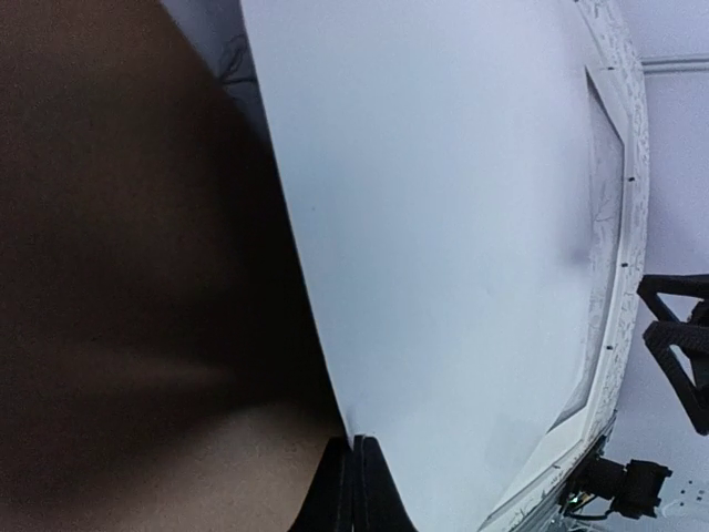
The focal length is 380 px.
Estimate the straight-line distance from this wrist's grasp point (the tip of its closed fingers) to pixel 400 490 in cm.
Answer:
8.1

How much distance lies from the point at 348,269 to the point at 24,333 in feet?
0.313

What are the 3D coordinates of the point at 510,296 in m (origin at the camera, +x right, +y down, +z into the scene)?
(0.087, 0.019, 0.194)

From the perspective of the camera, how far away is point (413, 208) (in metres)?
0.138

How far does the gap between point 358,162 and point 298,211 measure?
28 mm

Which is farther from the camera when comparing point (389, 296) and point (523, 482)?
point (523, 482)

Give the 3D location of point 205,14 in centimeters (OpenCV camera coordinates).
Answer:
(-4.0, -6.7, 8.2)

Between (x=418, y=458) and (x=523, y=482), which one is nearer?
(x=418, y=458)

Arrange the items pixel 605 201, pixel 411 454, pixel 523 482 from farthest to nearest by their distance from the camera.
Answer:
pixel 605 201 > pixel 523 482 > pixel 411 454

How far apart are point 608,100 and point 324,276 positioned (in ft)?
1.262

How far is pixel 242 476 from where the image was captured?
0.343 ft

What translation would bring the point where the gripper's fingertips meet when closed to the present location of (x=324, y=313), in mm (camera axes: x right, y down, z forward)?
(-9, -36, 22)

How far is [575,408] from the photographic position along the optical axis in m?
0.325

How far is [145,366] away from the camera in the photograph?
0.277 ft

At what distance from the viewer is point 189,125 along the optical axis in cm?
8.5

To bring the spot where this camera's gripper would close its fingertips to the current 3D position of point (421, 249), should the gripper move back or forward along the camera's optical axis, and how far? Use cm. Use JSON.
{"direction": "forward", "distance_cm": 4.9}

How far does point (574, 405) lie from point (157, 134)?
40.5cm

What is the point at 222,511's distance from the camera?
3.96 inches

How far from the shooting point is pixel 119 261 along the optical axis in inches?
3.09

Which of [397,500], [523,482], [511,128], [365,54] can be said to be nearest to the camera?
[397,500]

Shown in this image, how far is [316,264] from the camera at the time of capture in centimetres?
11.3

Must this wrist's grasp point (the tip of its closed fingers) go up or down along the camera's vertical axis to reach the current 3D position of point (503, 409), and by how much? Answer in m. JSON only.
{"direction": "down", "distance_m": 0.041}

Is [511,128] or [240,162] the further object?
[511,128]

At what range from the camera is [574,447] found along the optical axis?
13.87 inches

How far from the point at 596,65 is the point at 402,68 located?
0.301 metres

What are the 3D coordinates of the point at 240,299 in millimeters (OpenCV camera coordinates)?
(-30, 11, 100)

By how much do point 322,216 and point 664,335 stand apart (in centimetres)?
19.3
